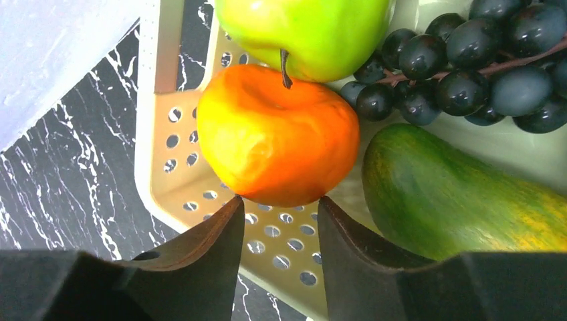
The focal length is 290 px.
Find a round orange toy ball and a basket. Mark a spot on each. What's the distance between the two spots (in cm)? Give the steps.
Round orange toy ball: pixel (280, 134), depth ≈ 10.7 cm
Basket: pixel (184, 193), depth ≈ 16.0 cm
Offset in the image plane ≈ 6.0 cm
Depth offset = 16.0 - 10.7 = 5.3 cm
Distance = sqrt(offset in the image plane^2 + depth offset^2) = sqrt(6.0^2 + 5.3^2) = 8.0 cm
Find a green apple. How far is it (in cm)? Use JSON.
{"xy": [313, 37], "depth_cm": 10.2}
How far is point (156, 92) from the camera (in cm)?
13.0
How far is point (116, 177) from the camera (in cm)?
31.1
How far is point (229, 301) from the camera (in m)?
0.11
